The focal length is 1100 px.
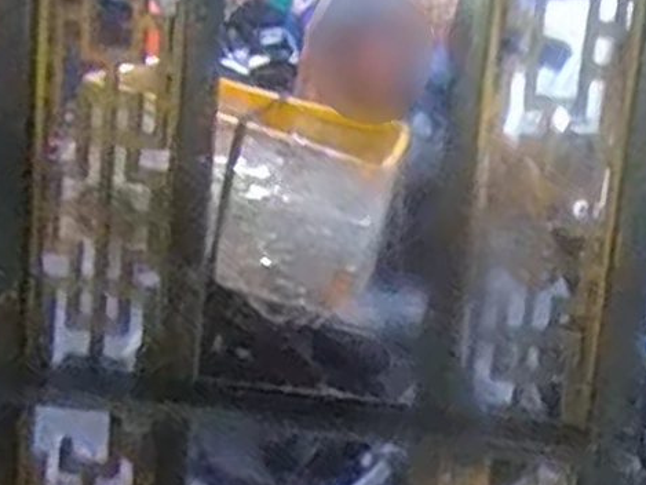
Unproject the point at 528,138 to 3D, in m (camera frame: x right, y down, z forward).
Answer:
(0.169, -0.085, 0.888)

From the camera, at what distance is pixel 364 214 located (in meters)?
2.82

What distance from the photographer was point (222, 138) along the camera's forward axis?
2.57 m

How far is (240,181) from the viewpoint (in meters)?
2.62

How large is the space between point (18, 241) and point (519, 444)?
463 mm

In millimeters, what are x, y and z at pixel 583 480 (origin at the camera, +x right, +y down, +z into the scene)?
(222, 202, 927)

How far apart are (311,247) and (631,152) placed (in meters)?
1.97

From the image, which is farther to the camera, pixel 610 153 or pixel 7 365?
pixel 7 365

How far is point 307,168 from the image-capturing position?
8.851 ft

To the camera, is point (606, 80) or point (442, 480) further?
point (442, 480)

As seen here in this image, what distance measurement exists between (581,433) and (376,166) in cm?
192.7

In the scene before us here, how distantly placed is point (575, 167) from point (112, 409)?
1.471 ft

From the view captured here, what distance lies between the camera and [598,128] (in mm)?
874

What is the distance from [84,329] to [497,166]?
0.38 metres

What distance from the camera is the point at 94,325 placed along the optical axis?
0.97 meters

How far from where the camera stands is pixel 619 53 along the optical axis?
85.4 cm

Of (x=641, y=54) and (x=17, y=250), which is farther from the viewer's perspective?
(x=17, y=250)

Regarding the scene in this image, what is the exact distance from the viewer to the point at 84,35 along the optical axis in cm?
89.0

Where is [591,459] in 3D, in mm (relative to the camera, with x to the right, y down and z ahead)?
(228, 184, 923)

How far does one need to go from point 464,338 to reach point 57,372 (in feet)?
1.15

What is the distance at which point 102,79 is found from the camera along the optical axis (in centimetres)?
90.8
